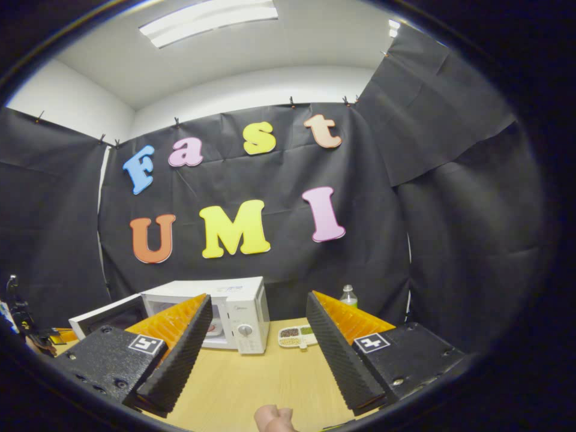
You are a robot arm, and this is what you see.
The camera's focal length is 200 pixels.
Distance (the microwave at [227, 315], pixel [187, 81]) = 258.0 cm
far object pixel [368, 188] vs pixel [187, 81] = Pixel [187, 81]
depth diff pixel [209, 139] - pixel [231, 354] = 55.8 cm
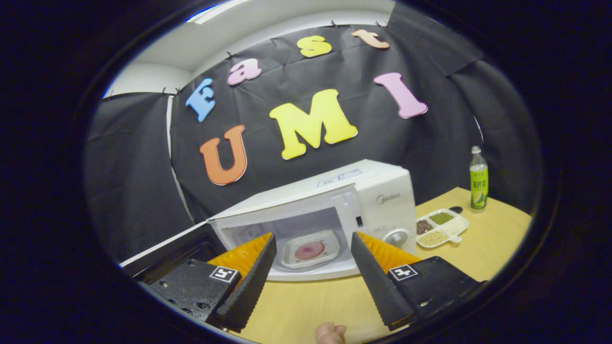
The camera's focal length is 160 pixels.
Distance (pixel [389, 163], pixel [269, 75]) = 77.3 cm
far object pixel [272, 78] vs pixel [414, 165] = Pixel [272, 78]
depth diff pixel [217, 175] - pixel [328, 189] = 46.0 cm
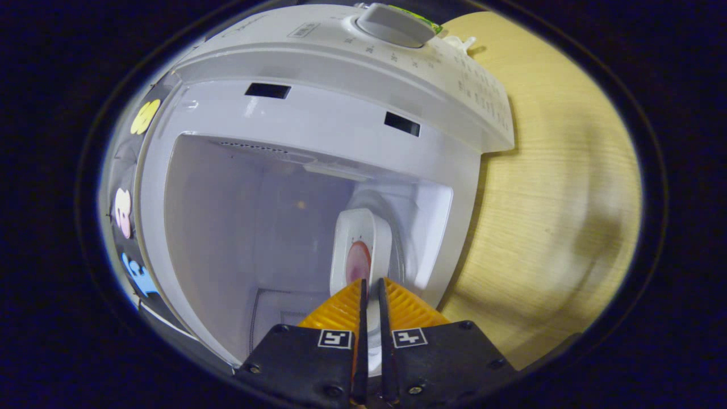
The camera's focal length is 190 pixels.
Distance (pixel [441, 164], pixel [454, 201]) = 3.2 cm
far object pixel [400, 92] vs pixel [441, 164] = Pixel [441, 164]
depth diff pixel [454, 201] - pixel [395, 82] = 5.6 cm
